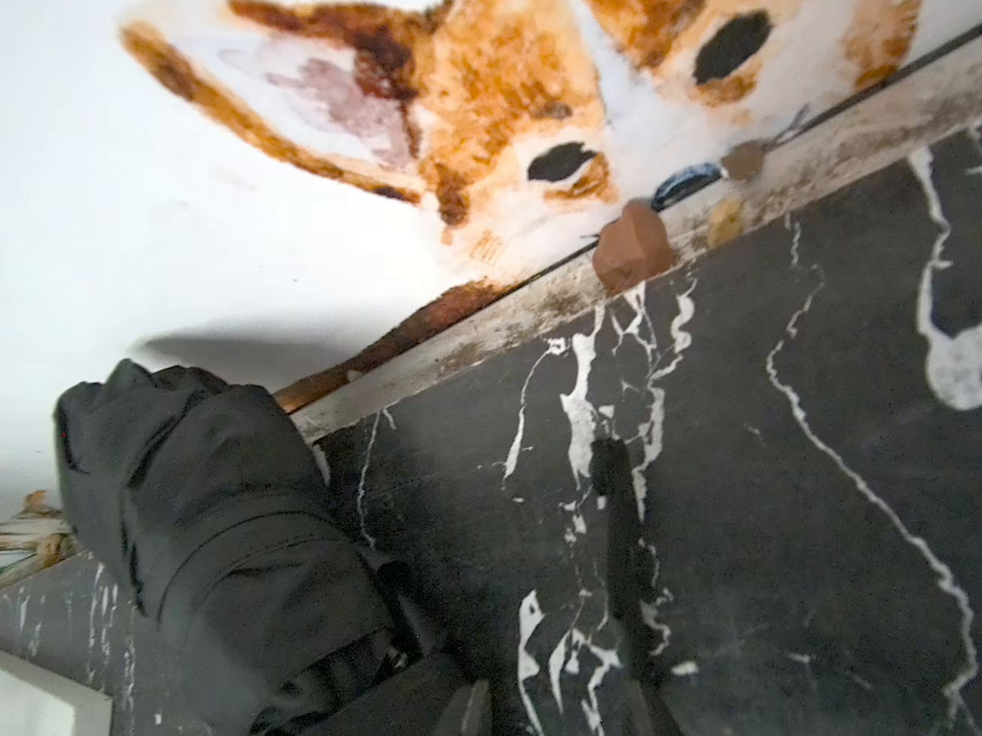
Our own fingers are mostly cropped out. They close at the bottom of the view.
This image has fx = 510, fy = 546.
Query: fingers to the black umbrella near [207, 496] how far
[1] 119 mm
[2] 216 mm
[3] 66 mm
[4] 37 mm
Result: 1
